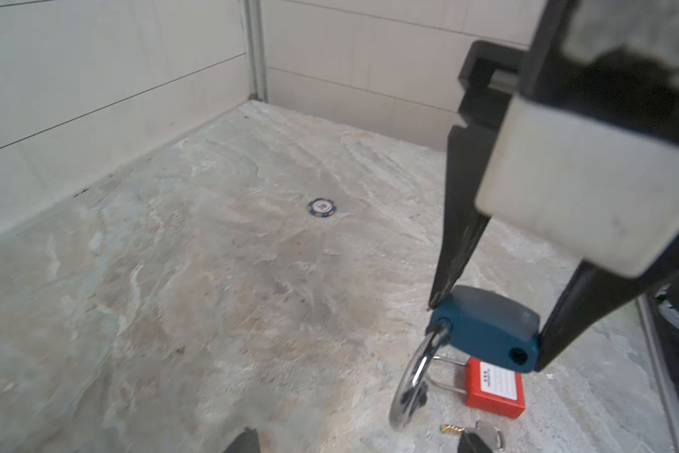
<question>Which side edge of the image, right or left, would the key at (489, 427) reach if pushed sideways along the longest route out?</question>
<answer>Left.</answer>
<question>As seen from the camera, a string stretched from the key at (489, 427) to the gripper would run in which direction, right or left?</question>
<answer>Left.</answer>
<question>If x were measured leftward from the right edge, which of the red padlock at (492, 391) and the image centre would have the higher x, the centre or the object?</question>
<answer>The centre.</answer>
